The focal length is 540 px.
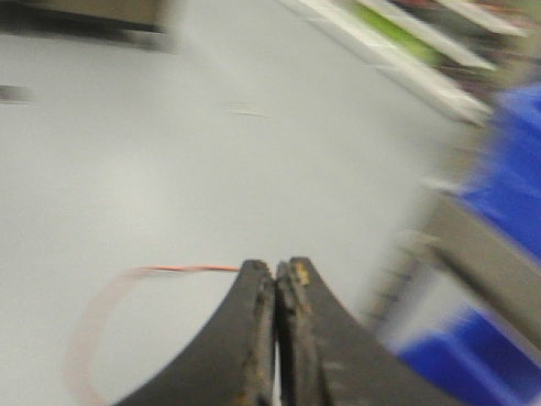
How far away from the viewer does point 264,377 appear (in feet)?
0.277

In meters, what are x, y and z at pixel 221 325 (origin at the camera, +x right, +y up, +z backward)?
(-0.008, -0.020, -0.092)

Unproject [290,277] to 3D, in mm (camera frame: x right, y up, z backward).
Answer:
(4, -15, -110)

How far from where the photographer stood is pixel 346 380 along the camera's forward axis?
72mm

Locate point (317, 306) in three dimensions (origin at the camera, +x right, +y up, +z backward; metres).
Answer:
(0.008, -0.018, -0.097)

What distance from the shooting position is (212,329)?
0.294 feet

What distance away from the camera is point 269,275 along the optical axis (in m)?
0.121

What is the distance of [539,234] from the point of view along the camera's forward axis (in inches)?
24.21

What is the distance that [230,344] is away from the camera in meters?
0.084

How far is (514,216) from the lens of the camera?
63.5cm

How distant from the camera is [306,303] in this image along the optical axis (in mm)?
98

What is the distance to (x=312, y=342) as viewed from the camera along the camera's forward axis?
85 mm
